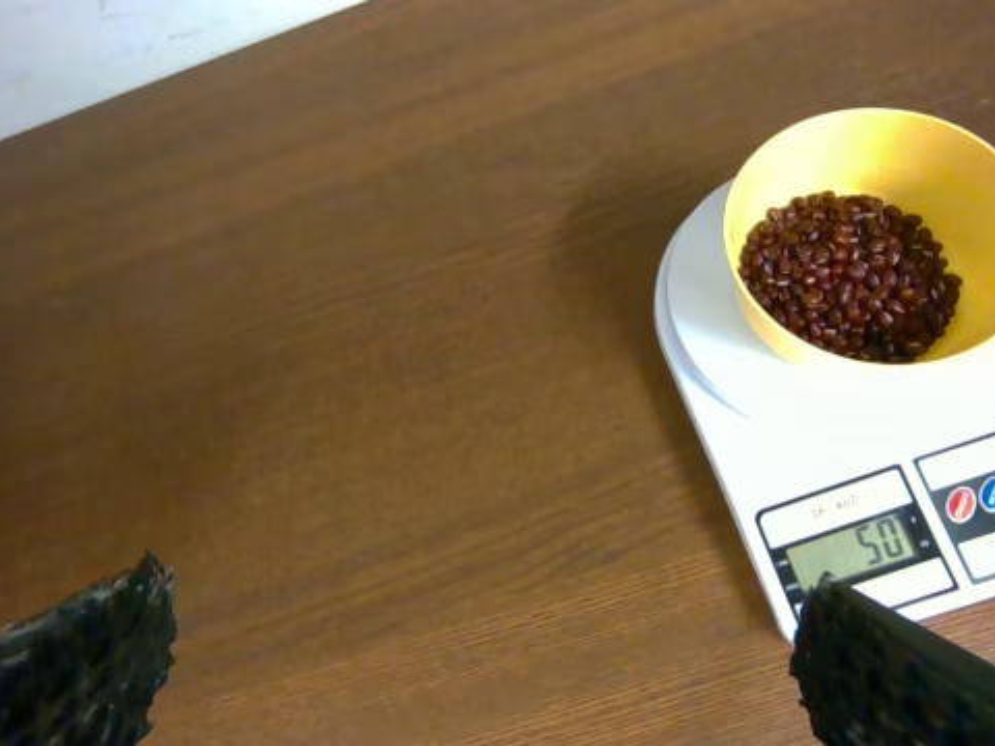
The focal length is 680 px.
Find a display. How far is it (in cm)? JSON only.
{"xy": [865, 548], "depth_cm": 29.0}
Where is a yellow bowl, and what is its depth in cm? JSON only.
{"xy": [890, 154], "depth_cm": 29.6}
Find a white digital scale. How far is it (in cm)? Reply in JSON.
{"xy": [925, 485], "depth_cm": 29.2}
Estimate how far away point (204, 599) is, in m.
0.352
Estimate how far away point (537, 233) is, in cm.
39.5
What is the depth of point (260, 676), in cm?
33.4
